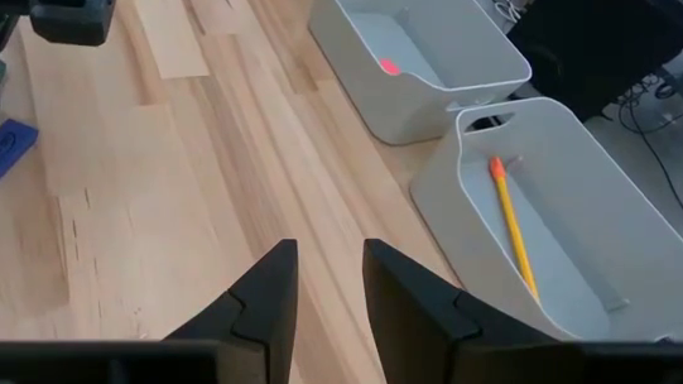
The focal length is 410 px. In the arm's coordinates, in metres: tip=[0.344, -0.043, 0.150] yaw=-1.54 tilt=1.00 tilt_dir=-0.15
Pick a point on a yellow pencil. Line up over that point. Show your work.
Yellow pencil: at (495, 164)
Going straight down, the gripper lands at: (240, 372)
Offset right in the image ≈ 0.226 m
Offset up in the image ≈ 0.190 m
Image right, in the arm's axes = (cos(yaw), sin(yaw)) = (cos(-1.54), sin(-1.54)) = (0.031, -1.000)
Image up, in the arm's axes = (-sin(yaw), cos(yaw)) = (1.000, 0.031)
Move = offset right × image right + offset up × image up = 0.226 × (0.031, -1.000) + 0.190 × (1.000, 0.031) = (0.197, -0.220) m
Target = tip + move = (0.344, -0.043) + (0.197, -0.220) = (0.541, -0.263) m
Distance to move = √(0.197² + (-0.220)²) = 0.295 m
Lined up already (within 0.02 m)? 0.295 ≥ 0.02, so no
